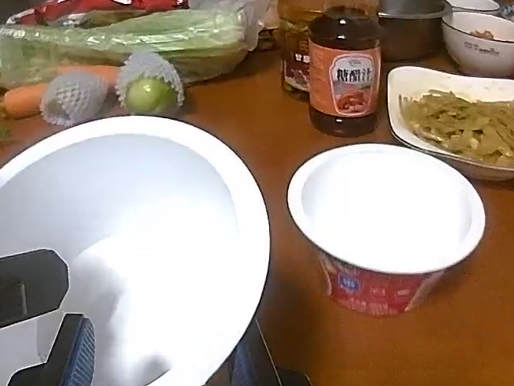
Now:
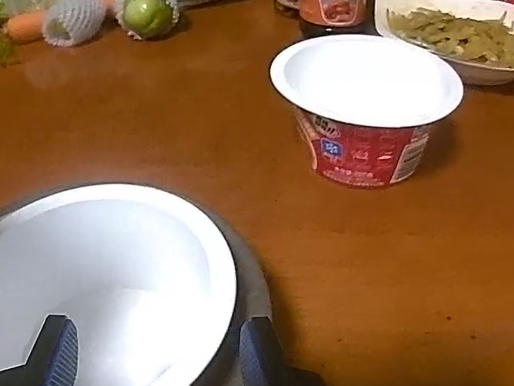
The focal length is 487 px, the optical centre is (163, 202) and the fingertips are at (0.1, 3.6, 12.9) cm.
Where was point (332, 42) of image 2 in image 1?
[349, 155]
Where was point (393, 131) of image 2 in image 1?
[412, 276]
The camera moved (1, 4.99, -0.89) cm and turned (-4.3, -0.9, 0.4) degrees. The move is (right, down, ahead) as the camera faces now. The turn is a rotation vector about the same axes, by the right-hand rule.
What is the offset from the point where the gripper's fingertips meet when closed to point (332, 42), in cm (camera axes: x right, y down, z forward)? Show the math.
Same point in image 1: (349, 155)
Lens distortion: too large to triangulate
Estimated depth ≈ 27.7 cm
Right of the camera ≈ 10.5 cm
Down from the camera ≈ -9.9 cm
From the fingertips = (right, down, depth) − fingertips = (10.5, -9.9, 27.7) − (0.1, 3.6, 12.9) = (10.4, -13.5, 14.8) cm
Would the fingertips close on that exact spot? no
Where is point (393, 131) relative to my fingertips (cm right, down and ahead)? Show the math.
Same point in image 1: (412, 276)
Lens distortion: too large to triangulate
Estimated depth ≈ 21.2 cm
Right of the camera ≈ 11.0 cm
Down from the camera ≈ -3.4 cm
From the fingertips = (right, down, depth) − fingertips = (11.0, -3.4, 21.2) − (0.1, 3.6, 12.9) = (10.9, -7.0, 8.3) cm
Would the fingertips close on that exact spot? no
